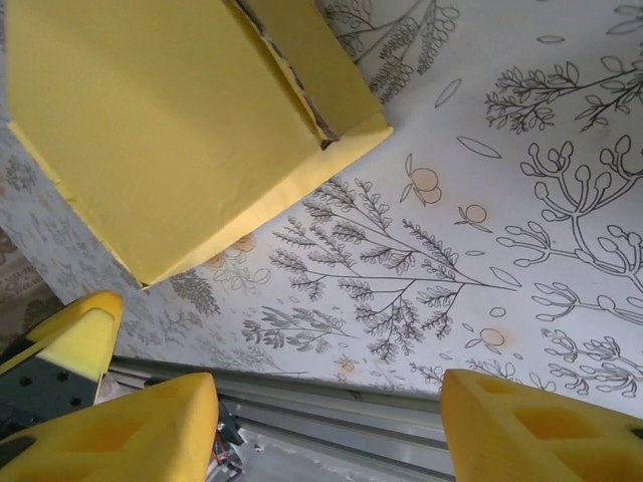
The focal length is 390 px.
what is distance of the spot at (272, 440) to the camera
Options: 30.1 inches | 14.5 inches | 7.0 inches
14.5 inches

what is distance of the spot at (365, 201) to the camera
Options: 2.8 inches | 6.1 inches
6.1 inches

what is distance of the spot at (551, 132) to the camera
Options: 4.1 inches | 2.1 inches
4.1 inches

